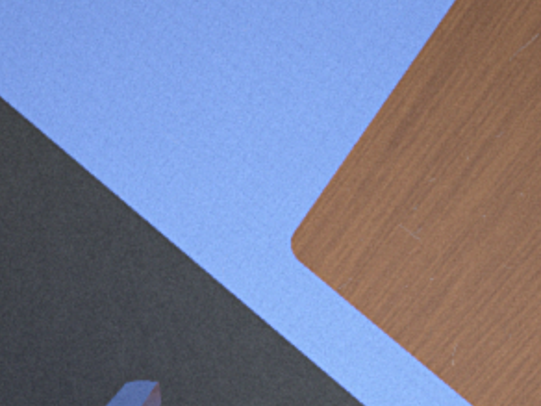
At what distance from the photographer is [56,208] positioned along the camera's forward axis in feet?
5.492

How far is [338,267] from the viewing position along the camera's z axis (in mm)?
487

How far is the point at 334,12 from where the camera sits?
451 mm

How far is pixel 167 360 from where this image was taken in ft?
5.309

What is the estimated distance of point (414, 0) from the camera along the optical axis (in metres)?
0.425

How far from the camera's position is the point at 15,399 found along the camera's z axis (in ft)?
6.146

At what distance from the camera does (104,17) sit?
53.6cm

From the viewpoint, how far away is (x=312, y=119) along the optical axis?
18.66 inches
